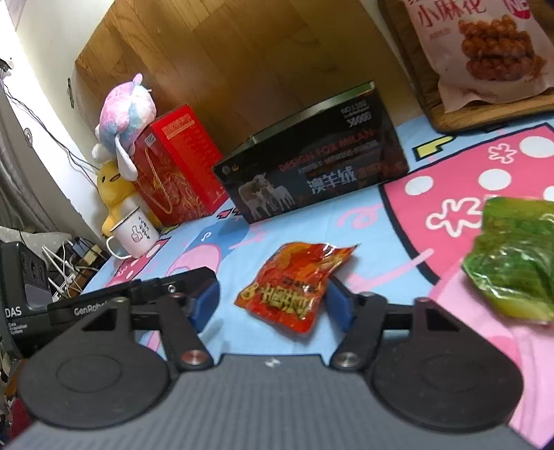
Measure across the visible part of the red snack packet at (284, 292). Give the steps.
Real size ≈ 6.5 cm
Edges: (269, 322), (311, 243)
Size in pixels = sqrt((311 - 269)^2 + (322 - 243)^2) = 89 px
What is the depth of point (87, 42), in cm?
41.9
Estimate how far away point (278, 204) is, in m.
0.292
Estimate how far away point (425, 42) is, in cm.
22.9
